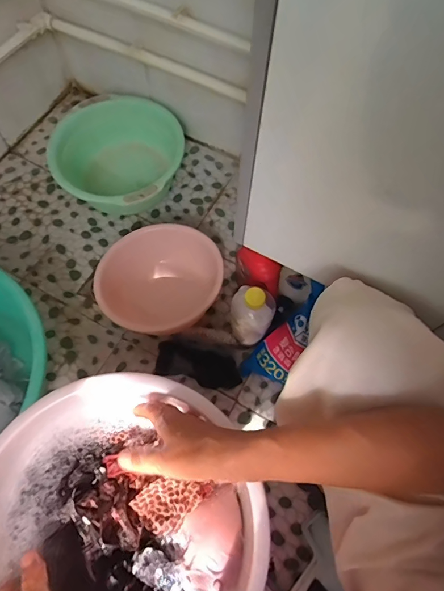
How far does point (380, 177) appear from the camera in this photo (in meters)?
0.32

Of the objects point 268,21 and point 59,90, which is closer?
point 268,21

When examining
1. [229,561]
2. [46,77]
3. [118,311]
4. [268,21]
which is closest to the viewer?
[268,21]

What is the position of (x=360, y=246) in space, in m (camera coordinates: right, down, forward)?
(0.150, -0.053, 0.409)

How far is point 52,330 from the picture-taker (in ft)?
2.83

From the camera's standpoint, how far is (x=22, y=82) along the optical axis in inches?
38.01

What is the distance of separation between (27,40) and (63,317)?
2.122 ft

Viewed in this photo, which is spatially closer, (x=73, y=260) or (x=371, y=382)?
(x=371, y=382)

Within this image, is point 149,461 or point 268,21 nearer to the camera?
point 268,21

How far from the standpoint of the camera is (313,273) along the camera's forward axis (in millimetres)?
495

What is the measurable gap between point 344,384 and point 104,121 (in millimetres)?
872

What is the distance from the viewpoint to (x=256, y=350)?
811 mm

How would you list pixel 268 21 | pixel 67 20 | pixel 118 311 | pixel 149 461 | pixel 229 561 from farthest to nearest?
pixel 67 20, pixel 118 311, pixel 229 561, pixel 149 461, pixel 268 21

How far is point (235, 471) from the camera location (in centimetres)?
35.7

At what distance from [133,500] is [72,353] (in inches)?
18.90

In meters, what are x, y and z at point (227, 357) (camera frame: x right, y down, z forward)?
(0.012, 0.137, 0.833)

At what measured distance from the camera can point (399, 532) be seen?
0.40m

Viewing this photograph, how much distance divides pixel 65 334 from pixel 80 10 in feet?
2.35

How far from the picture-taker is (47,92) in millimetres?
1046

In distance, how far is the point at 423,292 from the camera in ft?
1.39

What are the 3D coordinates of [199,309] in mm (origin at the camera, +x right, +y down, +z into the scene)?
(-49, 30, 805)

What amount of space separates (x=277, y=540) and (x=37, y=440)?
48.4cm

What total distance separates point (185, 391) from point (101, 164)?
76.0cm
